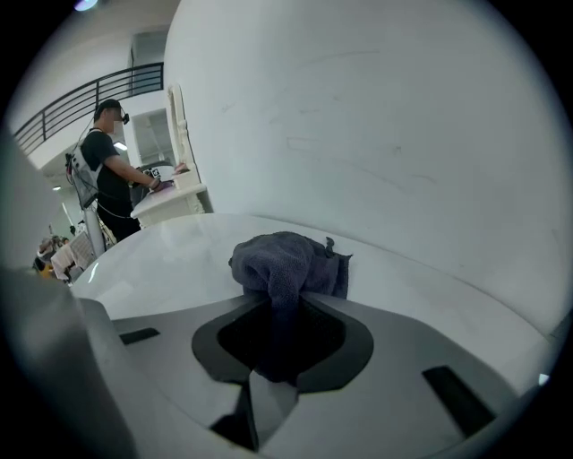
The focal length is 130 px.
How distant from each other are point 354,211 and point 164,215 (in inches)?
34.93

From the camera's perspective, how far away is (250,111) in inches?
8.71

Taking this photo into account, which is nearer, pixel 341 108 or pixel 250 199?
pixel 341 108

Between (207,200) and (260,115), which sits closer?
(260,115)

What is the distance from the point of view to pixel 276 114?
0.185 m

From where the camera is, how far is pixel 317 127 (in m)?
0.154

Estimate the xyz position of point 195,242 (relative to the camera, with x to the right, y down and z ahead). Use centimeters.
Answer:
(-16.7, 3.0, 22.2)

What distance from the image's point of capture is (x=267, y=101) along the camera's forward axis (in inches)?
7.24

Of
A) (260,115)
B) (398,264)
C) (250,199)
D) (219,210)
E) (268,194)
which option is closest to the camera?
(398,264)

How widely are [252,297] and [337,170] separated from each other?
17.1 centimetres

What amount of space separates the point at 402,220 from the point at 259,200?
0.289m

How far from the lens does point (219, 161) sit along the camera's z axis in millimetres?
422

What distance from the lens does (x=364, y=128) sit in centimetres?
11.7

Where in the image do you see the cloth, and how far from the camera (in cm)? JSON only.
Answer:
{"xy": [288, 264], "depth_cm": 10.1}

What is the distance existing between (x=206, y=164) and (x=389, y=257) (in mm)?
737

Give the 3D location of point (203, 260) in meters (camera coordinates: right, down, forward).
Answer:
(-0.122, 0.051, 0.180)

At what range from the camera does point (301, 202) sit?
0.233 m

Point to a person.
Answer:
(113,175)

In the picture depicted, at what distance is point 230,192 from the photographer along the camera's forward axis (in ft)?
1.481
